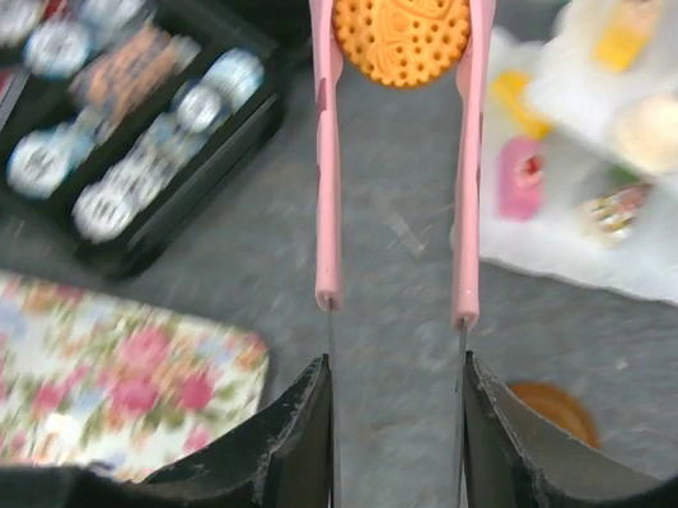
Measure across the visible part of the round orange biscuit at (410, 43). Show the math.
True span ≈ 3.6 cm
Edges: (340, 43), (466, 43)
Span in pixels = 466 - 340 = 126 px
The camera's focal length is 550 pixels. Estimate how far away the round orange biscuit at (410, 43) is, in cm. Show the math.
Distance from the camera = focal length * true span / span in pixels = 550 * 3.6 / 126 = 15.7 cm
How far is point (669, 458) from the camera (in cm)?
47.1
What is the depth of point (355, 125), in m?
0.496
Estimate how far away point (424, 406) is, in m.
0.434
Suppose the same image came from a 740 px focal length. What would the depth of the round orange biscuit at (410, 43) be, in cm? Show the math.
Distance from the camera = focal length * true span / span in pixels = 740 * 3.6 / 126 = 21.1 cm
